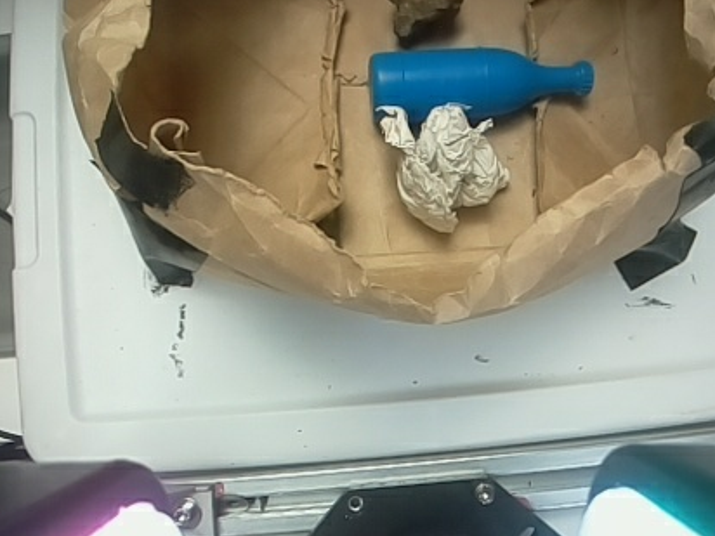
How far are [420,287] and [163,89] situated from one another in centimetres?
16.8

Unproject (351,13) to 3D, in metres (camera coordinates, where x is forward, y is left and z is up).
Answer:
(0.304, 0.003, 0.134)

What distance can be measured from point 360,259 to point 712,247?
180 millimetres

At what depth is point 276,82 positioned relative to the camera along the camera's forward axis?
0.299m

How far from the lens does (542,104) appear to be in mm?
289

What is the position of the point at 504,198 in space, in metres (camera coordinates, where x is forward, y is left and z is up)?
(0.289, -0.074, 0.035)

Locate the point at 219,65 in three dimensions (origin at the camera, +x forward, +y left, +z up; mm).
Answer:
(301, 72, 106)

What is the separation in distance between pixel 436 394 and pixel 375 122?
0.136 m

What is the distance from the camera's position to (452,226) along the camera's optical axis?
10.90 inches

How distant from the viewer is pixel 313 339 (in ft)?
0.922

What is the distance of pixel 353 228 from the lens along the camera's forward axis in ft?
0.947

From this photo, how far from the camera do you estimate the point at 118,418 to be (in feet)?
0.910

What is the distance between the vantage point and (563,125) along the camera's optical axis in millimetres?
291

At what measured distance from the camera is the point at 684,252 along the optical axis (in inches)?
10.83

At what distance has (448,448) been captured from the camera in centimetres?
27.4

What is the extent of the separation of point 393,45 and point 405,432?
19.8 cm

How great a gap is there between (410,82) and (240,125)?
0.295 feet

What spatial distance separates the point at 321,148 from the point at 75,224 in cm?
13.2
